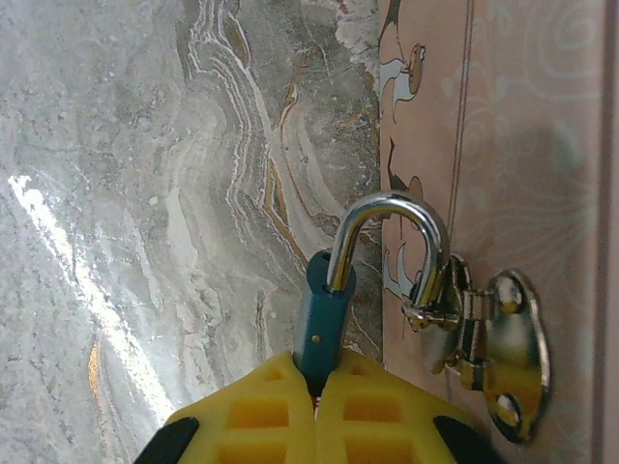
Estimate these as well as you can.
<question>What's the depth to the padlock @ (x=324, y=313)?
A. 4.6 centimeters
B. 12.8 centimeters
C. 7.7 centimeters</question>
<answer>C</answer>
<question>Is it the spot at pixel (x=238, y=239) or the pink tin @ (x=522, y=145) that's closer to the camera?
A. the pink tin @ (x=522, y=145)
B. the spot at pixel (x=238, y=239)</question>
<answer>A</answer>
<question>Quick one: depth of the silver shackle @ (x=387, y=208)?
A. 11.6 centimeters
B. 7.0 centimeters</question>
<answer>B</answer>
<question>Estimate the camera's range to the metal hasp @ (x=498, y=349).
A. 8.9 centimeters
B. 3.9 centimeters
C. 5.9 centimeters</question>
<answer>C</answer>
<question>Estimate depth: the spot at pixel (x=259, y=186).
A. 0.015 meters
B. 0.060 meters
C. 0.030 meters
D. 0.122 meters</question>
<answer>D</answer>
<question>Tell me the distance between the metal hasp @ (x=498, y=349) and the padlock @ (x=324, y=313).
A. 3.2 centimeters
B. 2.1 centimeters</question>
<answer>A</answer>
